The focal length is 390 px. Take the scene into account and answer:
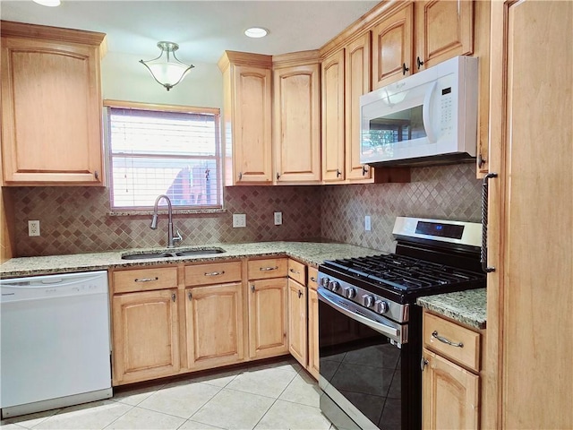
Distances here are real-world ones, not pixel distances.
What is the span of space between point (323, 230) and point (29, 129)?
2.41 metres

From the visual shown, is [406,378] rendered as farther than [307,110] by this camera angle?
No

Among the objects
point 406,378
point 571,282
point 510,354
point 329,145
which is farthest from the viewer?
point 329,145

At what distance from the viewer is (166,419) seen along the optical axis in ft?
7.50

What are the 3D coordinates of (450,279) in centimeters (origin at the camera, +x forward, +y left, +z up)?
(176, -75, -30)

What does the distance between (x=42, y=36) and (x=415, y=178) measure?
2604mm

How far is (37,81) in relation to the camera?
2545 mm

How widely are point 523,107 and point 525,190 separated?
248 mm

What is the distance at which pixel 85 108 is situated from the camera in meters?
2.66

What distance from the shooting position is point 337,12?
2359 millimetres

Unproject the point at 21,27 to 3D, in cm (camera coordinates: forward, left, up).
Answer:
(247, 169, 120)

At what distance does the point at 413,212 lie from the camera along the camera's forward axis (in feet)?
8.26

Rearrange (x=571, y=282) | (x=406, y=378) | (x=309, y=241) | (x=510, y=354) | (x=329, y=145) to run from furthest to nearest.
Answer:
(x=309, y=241) → (x=329, y=145) → (x=406, y=378) → (x=510, y=354) → (x=571, y=282)

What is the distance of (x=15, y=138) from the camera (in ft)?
8.29

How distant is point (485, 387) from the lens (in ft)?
4.34

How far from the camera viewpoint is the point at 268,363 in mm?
2986

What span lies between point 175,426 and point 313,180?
190 centimetres

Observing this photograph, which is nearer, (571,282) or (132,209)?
(571,282)

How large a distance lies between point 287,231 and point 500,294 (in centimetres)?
242

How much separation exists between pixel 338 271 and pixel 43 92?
7.38 ft

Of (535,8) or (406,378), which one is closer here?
(535,8)

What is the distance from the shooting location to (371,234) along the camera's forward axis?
294cm

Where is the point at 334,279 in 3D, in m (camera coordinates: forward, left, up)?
(2.11, -0.26, -0.35)
